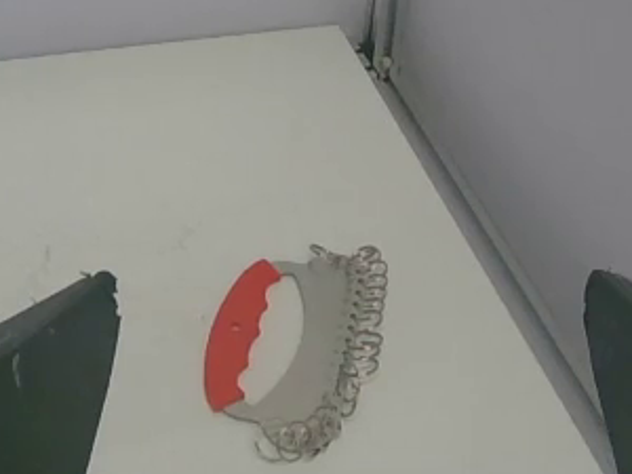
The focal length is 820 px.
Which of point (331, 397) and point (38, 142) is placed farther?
point (38, 142)

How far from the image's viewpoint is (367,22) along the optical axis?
2.604 ft

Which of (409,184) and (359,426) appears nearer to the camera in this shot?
(359,426)

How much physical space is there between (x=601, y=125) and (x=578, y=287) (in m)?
0.117

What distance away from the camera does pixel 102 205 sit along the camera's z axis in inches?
23.25

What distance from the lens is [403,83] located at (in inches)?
31.04

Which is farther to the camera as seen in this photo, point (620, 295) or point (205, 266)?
point (205, 266)

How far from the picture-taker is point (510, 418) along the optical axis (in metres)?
0.477

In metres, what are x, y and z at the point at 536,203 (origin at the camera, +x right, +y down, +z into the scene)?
(0.159, -0.025, 0.587)

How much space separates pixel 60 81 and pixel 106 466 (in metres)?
0.368

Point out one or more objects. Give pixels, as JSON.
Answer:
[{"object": "keyring", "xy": [291, 354]}]

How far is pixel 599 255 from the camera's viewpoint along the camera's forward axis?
0.522 m

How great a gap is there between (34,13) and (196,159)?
0.670ft

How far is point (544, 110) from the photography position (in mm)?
554

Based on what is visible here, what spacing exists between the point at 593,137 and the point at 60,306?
1.447 ft

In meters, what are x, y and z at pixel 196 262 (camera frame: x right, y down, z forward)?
(-0.079, 0.016, 0.555)

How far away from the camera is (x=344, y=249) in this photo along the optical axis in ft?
1.871

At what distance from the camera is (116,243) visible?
1.851 ft
